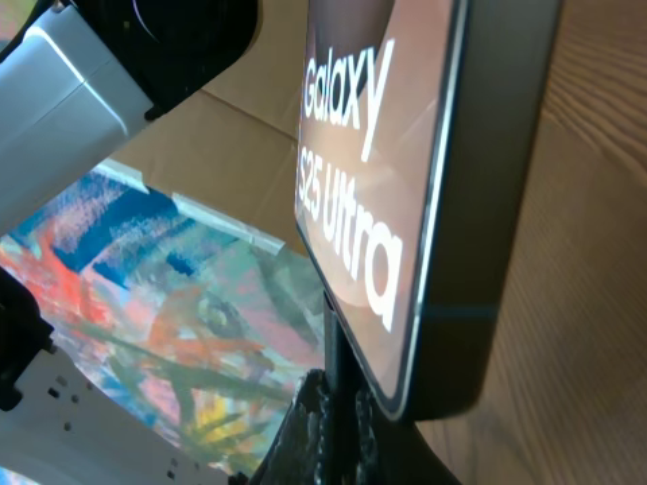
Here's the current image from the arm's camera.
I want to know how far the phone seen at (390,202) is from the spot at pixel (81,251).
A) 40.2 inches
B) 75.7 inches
A)

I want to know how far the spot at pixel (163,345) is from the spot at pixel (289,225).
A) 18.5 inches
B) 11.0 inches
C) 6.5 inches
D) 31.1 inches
A)

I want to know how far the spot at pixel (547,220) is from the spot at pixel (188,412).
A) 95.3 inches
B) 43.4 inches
B)

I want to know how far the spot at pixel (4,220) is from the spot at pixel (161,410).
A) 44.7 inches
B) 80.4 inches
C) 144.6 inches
A)

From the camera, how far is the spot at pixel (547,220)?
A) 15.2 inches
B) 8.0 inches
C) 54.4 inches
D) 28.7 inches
A)

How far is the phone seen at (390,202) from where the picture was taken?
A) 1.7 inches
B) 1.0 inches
A)

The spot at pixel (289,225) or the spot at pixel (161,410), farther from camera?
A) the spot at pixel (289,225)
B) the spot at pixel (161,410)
B)

